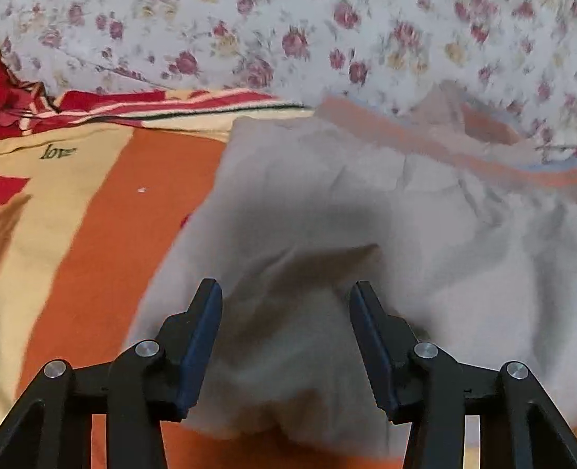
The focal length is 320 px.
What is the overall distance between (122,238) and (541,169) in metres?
0.39

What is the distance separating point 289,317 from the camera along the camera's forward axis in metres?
0.15

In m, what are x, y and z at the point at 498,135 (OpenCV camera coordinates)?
(0.227, -0.103, 0.283)

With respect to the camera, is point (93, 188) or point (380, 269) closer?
point (380, 269)

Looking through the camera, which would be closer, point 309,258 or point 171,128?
point 309,258

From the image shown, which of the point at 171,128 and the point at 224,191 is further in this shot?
the point at 171,128

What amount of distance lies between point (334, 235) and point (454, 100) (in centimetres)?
21.4

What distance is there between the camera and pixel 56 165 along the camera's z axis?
23.7 cm

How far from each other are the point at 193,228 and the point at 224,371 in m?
0.08

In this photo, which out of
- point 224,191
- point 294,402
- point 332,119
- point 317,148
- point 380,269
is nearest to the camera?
point 294,402

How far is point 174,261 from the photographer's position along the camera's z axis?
0.523 ft

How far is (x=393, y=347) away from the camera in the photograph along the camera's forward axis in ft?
0.27

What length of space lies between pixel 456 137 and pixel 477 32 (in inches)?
5.07

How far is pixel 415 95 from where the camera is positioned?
0.29 metres

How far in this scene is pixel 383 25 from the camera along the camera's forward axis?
0.26m

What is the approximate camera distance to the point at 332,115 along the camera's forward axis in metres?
0.26

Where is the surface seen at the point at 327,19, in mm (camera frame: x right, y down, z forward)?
(38, -203, 257)

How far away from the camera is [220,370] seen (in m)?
0.14

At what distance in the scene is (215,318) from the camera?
109 mm

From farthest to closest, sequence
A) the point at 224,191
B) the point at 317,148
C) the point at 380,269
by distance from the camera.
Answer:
the point at 317,148, the point at 224,191, the point at 380,269

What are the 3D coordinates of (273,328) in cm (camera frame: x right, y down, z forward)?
(-0.7, 4.4, 14.9)

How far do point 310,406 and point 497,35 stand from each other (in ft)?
1.27

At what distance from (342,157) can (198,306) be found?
0.15m
